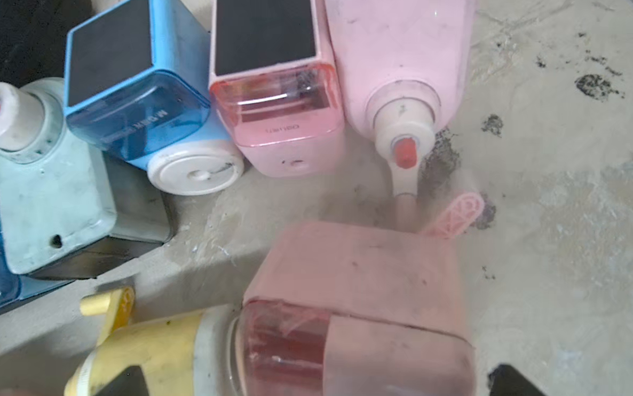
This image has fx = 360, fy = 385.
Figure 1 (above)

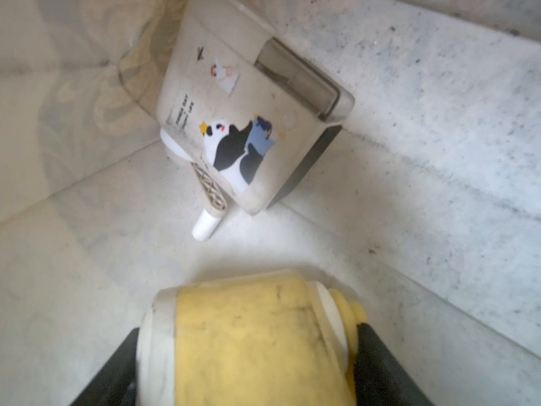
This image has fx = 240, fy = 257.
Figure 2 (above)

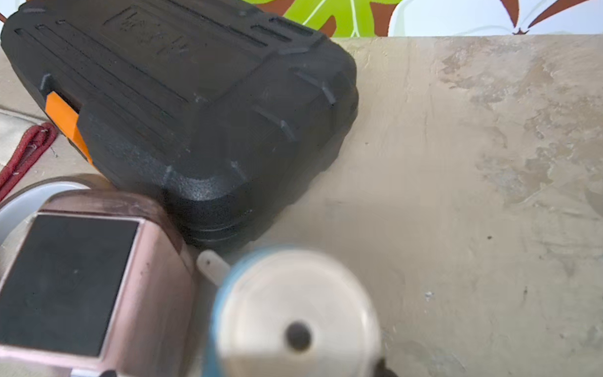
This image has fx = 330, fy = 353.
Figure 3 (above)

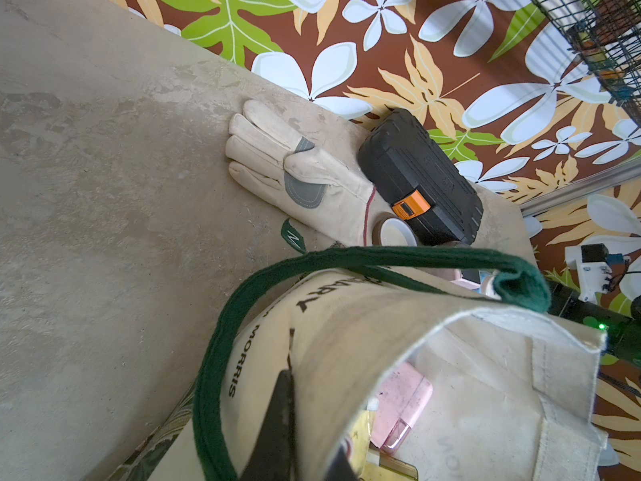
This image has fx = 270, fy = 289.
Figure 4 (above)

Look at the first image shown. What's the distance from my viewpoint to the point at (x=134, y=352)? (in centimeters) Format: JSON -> {"value_cm": 15.2}
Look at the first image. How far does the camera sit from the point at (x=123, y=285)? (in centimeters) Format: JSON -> {"value_cm": 21.0}
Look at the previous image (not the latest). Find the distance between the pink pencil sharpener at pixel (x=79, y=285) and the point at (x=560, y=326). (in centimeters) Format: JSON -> {"value_cm": 22.1}
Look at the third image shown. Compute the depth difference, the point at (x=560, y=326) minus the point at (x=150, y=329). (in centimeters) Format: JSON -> {"value_cm": 7.4}
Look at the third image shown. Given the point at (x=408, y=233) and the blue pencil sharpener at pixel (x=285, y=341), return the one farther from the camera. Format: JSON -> {"value": "point at (x=408, y=233)"}
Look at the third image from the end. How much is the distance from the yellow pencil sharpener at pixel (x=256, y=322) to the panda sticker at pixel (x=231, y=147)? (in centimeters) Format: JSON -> {"value_cm": 6.9}
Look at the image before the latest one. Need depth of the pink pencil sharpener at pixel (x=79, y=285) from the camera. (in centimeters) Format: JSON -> {"value_cm": 10.0}
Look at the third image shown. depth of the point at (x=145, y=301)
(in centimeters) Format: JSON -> {"value_cm": 10.8}
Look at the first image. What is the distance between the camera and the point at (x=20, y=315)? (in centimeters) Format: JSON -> {"value_cm": 21.5}
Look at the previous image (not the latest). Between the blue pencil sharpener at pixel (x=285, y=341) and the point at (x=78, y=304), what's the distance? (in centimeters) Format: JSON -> {"value_cm": 6.8}
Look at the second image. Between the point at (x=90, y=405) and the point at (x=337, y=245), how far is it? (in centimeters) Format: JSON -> {"value_cm": 11.8}
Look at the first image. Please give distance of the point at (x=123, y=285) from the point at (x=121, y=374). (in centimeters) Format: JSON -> {"value_cm": 13.8}
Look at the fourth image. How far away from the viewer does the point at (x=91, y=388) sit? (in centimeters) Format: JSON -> {"value_cm": 21.0}
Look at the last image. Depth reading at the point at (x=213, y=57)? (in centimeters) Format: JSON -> {"value_cm": 38.3}
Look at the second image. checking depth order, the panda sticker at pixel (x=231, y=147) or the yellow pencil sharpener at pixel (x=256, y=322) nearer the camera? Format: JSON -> {"value": "yellow pencil sharpener"}
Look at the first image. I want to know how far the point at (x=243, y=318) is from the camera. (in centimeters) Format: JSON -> {"value_cm": 12.4}
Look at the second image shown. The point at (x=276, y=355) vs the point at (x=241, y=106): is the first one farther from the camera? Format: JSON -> {"value": false}
